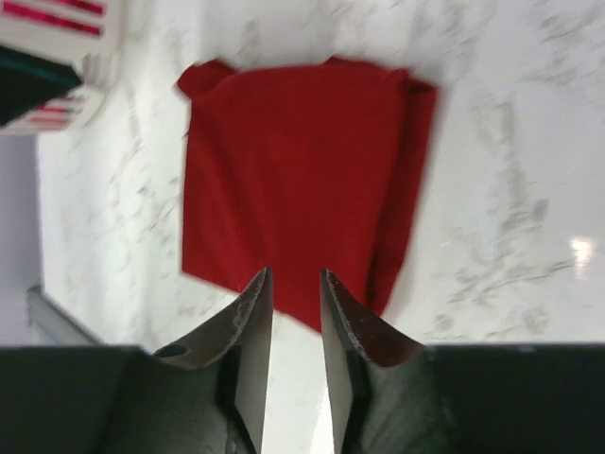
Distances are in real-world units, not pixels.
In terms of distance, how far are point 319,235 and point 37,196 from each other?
1.866 feet

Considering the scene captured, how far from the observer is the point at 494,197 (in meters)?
0.251

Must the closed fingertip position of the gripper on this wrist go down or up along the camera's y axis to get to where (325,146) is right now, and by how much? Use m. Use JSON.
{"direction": "up", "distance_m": 0.084}

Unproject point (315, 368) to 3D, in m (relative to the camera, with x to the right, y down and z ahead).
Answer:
(0.014, 0.138, 0.363)

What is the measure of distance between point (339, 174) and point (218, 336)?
0.221m

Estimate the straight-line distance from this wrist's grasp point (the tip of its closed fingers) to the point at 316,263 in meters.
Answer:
0.170

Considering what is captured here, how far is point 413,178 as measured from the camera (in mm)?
268

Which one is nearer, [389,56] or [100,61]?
[389,56]

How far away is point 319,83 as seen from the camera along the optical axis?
28.0 centimetres

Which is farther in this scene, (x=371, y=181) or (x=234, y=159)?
(x=234, y=159)

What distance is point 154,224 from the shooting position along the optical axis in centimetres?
46.3

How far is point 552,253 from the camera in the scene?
239 millimetres

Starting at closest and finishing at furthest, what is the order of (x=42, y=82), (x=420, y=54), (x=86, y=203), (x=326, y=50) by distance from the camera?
(x=42, y=82) < (x=420, y=54) < (x=326, y=50) < (x=86, y=203)

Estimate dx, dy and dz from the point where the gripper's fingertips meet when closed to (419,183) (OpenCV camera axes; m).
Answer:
(0.088, -0.054, 0.120)

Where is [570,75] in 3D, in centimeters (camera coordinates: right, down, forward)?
(16.1, -9.1, 21.8)

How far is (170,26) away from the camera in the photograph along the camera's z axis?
38.9cm

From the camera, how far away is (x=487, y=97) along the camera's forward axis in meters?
0.244

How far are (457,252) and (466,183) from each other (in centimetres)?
5.1

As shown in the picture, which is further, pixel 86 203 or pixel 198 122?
pixel 86 203

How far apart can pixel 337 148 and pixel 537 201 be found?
14.1 centimetres

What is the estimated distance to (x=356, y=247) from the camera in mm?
295

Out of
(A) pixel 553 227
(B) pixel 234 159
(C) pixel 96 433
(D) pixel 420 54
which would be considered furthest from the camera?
(B) pixel 234 159

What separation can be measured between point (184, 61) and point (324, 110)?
196 millimetres

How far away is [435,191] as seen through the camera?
0.272 meters

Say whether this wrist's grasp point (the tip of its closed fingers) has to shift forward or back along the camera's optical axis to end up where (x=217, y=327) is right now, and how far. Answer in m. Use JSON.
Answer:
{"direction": "back", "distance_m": 0.060}

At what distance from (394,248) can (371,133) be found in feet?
0.287

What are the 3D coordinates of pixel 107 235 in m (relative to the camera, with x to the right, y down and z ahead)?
(-0.278, 0.010, 0.529)
